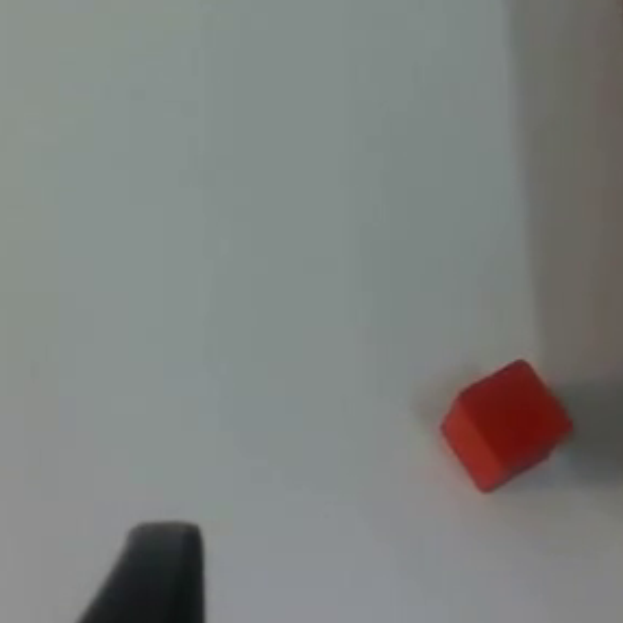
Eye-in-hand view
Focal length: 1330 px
Q: Estimate the small red block's real width, not how big it looks in the image. (in cm) Number only.
A: 3.7
